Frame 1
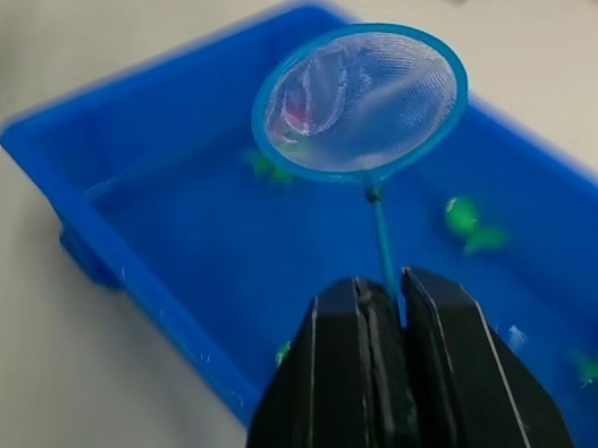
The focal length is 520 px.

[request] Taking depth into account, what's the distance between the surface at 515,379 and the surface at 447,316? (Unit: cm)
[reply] approx 1.2 centimeters
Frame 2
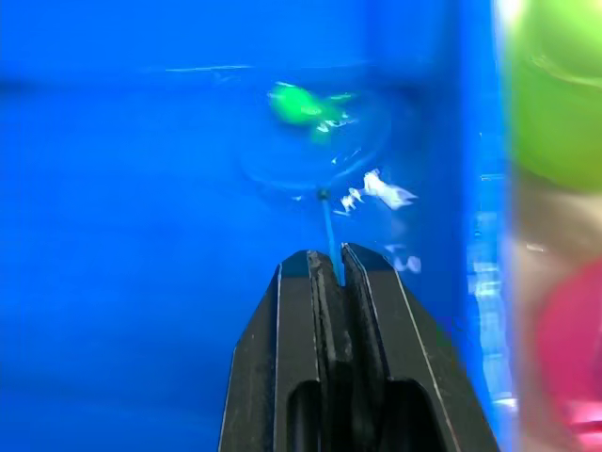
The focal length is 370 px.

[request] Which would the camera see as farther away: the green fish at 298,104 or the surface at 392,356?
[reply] The farther one is the green fish at 298,104.
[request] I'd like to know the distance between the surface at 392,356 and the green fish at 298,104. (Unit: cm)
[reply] Approximately 14.8 centimeters.
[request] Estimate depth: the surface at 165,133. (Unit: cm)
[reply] 19.3 centimeters.
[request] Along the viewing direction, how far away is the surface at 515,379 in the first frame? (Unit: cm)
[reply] Maybe 6.1 centimeters.
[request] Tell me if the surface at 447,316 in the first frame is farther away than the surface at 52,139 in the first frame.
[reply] No
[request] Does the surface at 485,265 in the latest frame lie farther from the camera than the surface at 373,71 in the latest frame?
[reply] No
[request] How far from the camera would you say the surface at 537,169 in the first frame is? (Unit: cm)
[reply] Close to 24.4 centimeters.
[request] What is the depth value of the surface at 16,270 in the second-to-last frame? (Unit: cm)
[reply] Depth: 27.1 centimeters.
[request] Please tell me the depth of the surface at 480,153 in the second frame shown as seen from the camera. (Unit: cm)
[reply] 9.6 centimeters from the camera.
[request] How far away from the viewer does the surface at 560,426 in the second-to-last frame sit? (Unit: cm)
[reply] 5.7 centimeters or so.
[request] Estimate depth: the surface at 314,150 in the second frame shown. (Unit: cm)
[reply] Maybe 17.5 centimeters.
